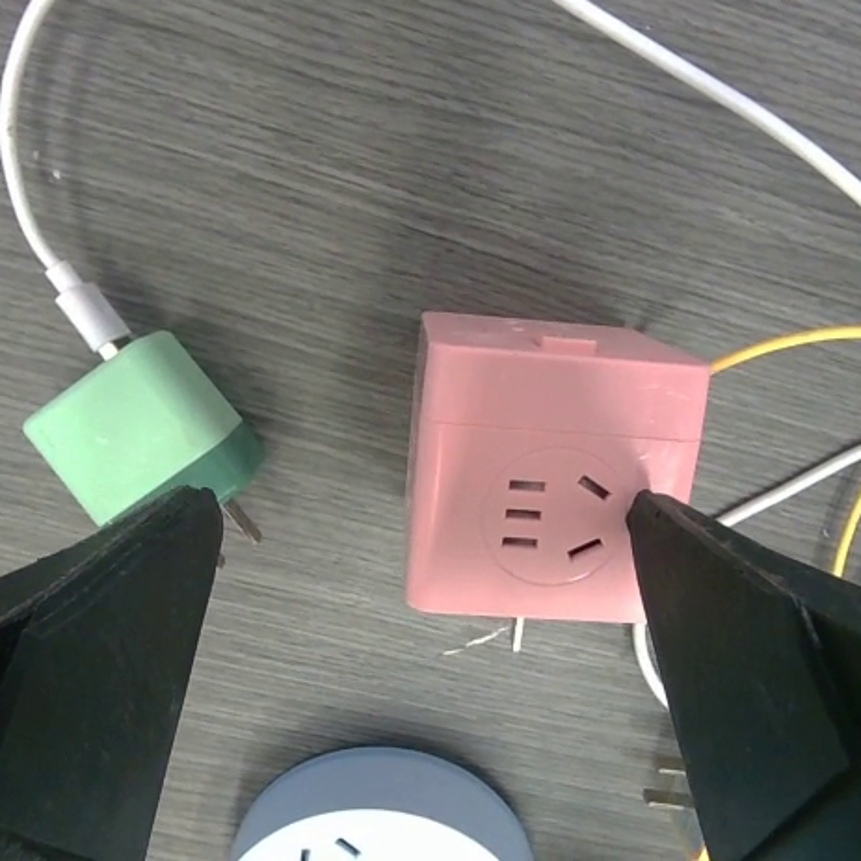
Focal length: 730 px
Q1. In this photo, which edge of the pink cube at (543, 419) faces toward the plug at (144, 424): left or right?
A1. left

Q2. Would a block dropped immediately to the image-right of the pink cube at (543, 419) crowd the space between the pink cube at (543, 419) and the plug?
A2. no

